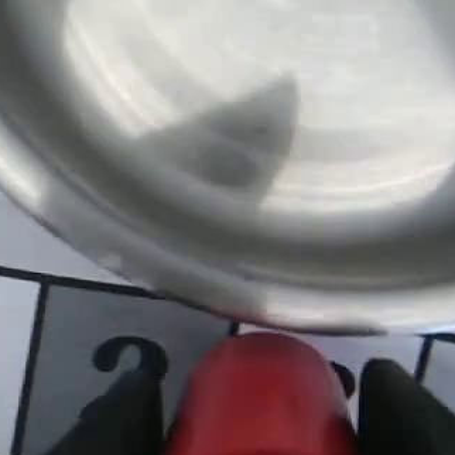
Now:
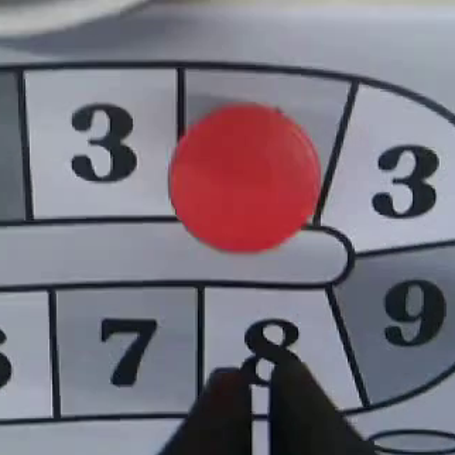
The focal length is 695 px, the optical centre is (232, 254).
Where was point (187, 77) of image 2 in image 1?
[432, 347]
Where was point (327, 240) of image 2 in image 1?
out of view
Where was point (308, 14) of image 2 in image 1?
out of view
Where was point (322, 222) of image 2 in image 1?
out of view
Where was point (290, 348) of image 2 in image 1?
out of view
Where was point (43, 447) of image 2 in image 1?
out of view
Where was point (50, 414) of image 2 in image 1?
out of view
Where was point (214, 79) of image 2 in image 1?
out of view
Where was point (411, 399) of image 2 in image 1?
out of view
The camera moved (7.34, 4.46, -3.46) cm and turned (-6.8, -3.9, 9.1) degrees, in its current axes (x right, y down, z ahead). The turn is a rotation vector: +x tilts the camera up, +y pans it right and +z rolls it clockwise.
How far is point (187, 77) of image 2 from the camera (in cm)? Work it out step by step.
Same point in image 1: (432, 347)
Lens distortion: small
Without the rotation = (432, 347) rotated by (6.8, 3.9, -9.1) degrees = (489, 228)
Shift in x = 489 − 187 = 302 px
Pixels from centre = 489 − 232 = 257 px
Depth = (focal length × move right − pixels from centre × move ahead) / shift = (695 × 7.34 − 257 × (-3.46)) / 302 = (5101.3 − (-889.22)) / 302 = 5990.52 / 302 = 19.8 cm
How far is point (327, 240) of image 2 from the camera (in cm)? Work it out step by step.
Same point in image 1: out of view, so can't triangulate
Depth by eye ≈ 21.2 cm
